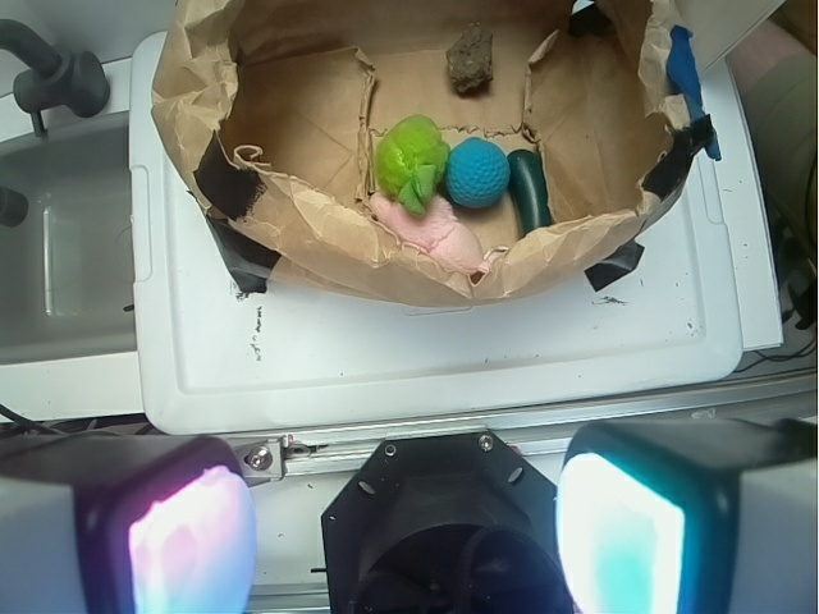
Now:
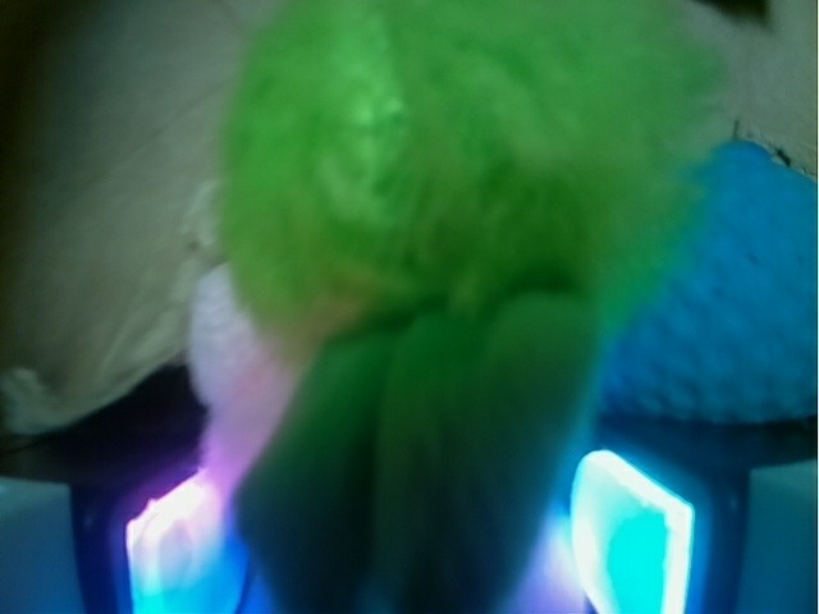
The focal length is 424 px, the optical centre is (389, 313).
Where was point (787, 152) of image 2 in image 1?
[503, 130]
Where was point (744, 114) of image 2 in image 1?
[486, 125]
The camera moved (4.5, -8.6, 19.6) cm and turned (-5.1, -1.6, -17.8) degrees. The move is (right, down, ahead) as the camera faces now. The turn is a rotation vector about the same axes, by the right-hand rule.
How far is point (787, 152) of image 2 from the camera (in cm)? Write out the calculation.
In image 1: (503, 130)
Lens distortion: too large to triangulate
Depth by eye ≈ 7.3 cm
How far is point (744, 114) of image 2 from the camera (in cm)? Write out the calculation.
In image 1: (486, 125)
Lens distortion: too large to triangulate
Depth by eye ≈ 7.4 cm
